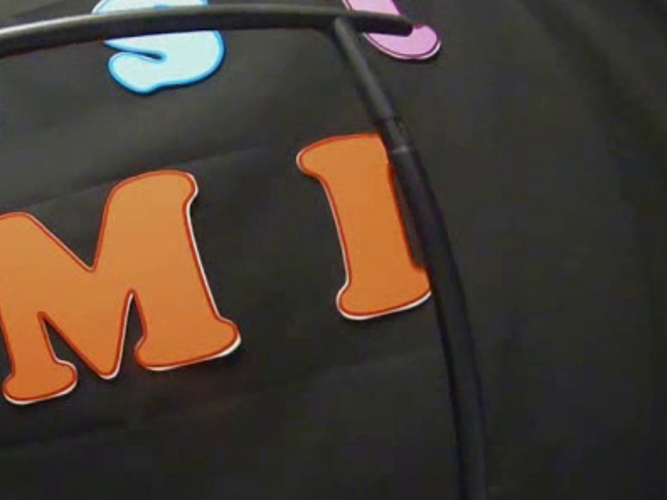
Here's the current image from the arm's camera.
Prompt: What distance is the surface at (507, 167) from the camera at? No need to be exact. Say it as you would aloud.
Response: ninety-six centimetres

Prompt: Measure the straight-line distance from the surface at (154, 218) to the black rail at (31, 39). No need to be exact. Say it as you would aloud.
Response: fifty-three centimetres

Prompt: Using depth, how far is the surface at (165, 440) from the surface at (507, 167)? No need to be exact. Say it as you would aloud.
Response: eighty centimetres

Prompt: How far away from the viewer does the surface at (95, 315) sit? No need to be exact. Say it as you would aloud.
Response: seventy-one centimetres

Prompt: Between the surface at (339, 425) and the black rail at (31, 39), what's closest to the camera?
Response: the black rail at (31, 39)

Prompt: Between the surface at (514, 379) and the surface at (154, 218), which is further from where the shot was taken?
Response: the surface at (514, 379)

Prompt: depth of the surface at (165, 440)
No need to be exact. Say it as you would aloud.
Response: seventy-two centimetres

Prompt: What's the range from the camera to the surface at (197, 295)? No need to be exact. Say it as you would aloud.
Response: seventy-five centimetres

